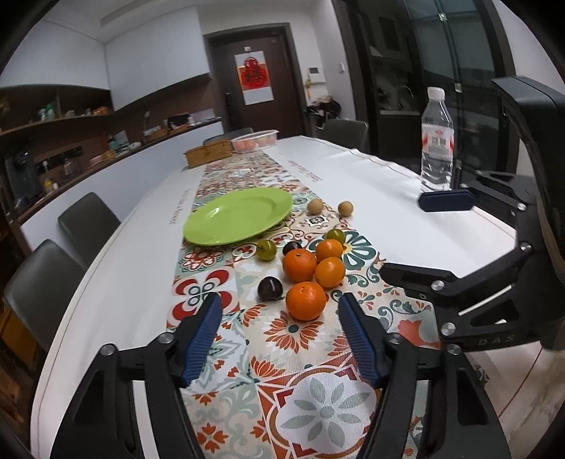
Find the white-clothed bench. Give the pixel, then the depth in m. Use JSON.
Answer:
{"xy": [371, 183], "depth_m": 0.464}

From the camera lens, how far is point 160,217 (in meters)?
0.546

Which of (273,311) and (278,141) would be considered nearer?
(273,311)

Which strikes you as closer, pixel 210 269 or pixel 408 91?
pixel 210 269

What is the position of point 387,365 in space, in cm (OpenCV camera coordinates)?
(3.9, 4.6, 6.3)

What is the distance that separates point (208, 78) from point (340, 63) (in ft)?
4.330

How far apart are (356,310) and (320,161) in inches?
26.13

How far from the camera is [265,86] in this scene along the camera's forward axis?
6.741 feet

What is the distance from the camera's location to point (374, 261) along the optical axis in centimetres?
25.9

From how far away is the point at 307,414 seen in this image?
0.424ft

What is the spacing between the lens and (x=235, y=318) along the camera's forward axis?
22.7 cm

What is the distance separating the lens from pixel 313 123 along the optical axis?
7.259 feet

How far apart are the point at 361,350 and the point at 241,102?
2.631m

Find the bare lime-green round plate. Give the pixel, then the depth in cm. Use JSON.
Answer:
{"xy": [238, 214], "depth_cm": 43.2}

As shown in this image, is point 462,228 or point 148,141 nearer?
point 462,228

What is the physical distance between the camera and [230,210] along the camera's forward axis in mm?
457

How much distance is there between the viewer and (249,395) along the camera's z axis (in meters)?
0.151

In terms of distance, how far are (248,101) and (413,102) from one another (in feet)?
7.452

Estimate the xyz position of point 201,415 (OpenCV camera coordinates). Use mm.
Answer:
(-69, 154, 135)
